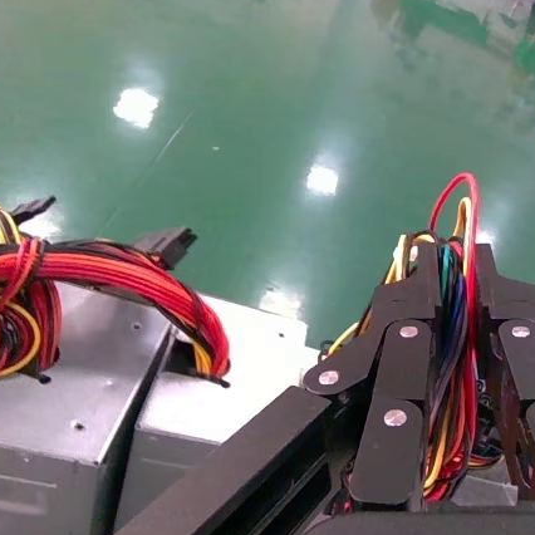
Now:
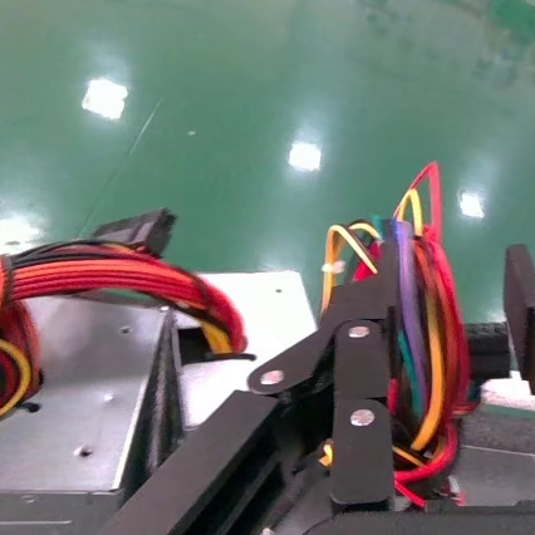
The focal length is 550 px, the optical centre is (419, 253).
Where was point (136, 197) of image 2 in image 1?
[155, 206]
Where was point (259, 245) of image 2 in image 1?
[268, 262]
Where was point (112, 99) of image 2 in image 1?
[142, 109]
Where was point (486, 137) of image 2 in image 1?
[502, 178]
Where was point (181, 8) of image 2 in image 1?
[219, 29]
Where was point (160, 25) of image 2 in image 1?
[197, 44]
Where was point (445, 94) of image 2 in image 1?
[465, 133]
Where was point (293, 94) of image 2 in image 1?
[317, 120]
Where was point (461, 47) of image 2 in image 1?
[485, 89]
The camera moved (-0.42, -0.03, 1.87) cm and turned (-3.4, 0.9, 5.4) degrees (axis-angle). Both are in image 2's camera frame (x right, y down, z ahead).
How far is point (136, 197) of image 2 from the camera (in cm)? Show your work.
In image 1: (155, 206)
Lens distortion: small
With the camera's turn undone = (155, 206) rotated by (3.4, -0.9, -5.4) degrees = (138, 198)
Parallax in x = 138 - 136 = 2 px, too small to triangulate
Estimated depth ≈ 156.1 cm
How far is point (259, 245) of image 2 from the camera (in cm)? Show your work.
In image 1: (268, 262)
Lens distortion: small
With the camera's turn undone = (268, 262) rotated by (3.4, -0.9, -5.4) degrees = (259, 244)
Parallax in y = 244 - 245 = -1 px, too small to triangulate
Estimated depth ≈ 160.9 cm
